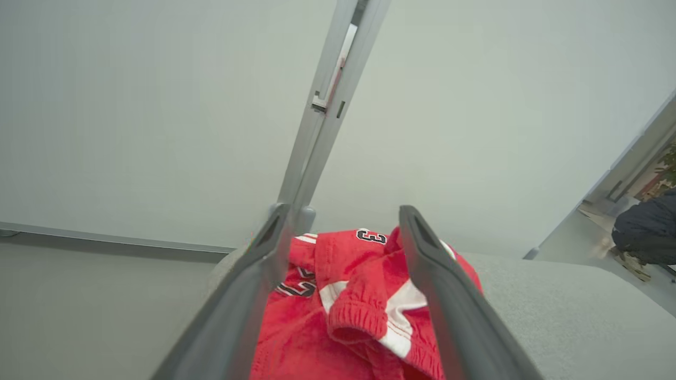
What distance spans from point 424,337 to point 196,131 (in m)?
0.518

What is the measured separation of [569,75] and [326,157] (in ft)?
1.974

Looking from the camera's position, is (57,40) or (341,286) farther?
(57,40)

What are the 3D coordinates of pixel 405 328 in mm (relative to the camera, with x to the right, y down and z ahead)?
(47, 95, 172)

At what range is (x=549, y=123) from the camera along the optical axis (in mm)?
669

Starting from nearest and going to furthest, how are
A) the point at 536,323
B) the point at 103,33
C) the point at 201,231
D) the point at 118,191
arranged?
the point at 536,323 < the point at 103,33 < the point at 118,191 < the point at 201,231

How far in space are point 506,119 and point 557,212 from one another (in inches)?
19.35

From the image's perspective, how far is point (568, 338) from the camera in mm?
338

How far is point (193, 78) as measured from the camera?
464mm

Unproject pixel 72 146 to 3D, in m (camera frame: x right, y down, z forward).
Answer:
(-0.489, -0.081, 0.465)

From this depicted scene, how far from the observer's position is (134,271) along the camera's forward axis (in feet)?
1.937

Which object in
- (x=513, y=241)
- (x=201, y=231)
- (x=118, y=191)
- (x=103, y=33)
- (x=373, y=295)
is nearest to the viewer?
(x=373, y=295)

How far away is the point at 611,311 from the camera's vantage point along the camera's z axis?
0.465 m

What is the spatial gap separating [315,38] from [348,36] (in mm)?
60

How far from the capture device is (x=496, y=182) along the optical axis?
0.741 metres

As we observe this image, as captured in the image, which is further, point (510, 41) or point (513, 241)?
point (513, 241)

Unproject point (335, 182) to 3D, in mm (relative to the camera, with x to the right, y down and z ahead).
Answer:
(-6, -17, 633)

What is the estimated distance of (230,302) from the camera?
2.49 inches

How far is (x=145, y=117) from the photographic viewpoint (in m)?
0.474

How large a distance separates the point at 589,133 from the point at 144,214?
3.814 ft

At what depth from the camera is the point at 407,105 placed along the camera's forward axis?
0.570 meters

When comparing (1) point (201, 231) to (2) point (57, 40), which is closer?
(2) point (57, 40)

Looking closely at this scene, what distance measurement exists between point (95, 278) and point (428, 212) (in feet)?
2.729
